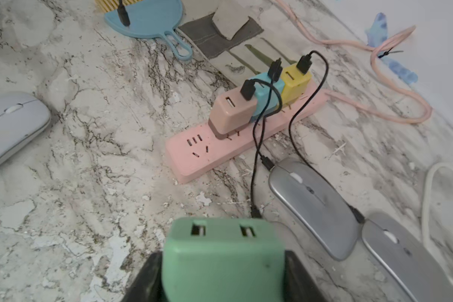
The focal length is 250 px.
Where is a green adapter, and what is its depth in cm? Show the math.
Position in the image: (222, 263)
Endpoints: (161, 284), (283, 285)
Apparent size = √((283 − 161)² + (285 − 284)²) = 122 px
Real size ≈ 3.7 cm
Depth = focal length × real size ÷ apparent size = 250 × 3.7 ÷ 122 = 7.6 cm
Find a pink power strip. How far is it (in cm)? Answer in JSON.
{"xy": [197, 152], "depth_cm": 26.0}
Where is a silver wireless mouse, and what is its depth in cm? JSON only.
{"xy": [310, 197], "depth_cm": 26.8}
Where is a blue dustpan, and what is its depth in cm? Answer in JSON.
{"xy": [155, 14], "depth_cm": 37.8}
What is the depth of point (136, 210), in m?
0.244
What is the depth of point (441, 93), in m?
0.448
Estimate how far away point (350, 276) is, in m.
0.261
